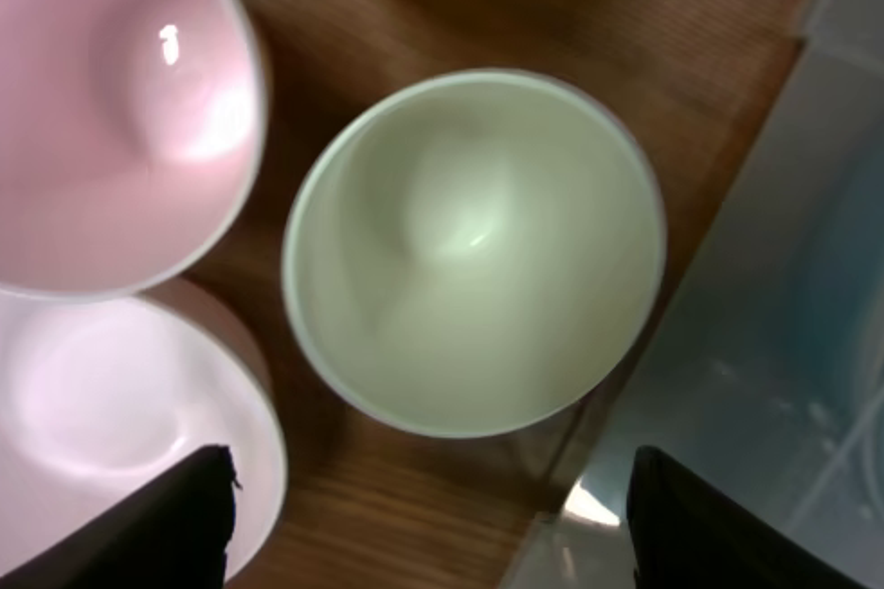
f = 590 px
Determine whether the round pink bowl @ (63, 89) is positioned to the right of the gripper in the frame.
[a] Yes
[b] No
[b] No
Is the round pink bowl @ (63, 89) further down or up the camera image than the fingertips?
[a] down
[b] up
[b] up
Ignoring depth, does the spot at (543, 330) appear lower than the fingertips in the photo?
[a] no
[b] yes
[a] no
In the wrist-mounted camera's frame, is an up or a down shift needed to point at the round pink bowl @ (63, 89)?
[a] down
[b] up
[b] up
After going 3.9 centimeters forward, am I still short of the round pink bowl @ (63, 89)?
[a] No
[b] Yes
[b] Yes
